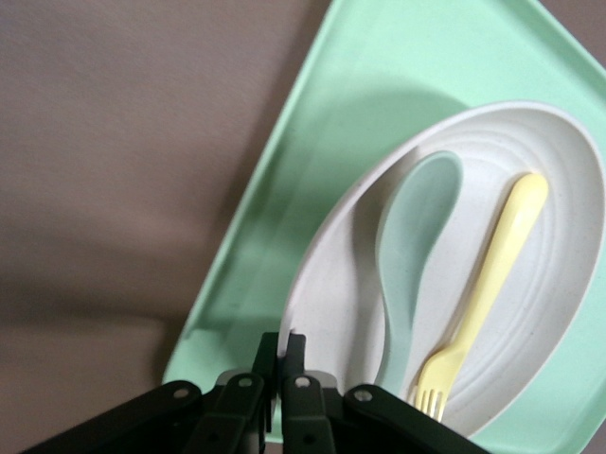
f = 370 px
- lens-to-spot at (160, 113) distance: 15 cm
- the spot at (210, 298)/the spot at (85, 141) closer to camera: the spot at (85, 141)
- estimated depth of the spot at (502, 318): 21 cm
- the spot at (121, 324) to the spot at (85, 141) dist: 8 cm
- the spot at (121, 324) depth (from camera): 17 cm
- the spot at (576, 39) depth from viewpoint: 20 cm
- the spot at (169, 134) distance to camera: 15 cm
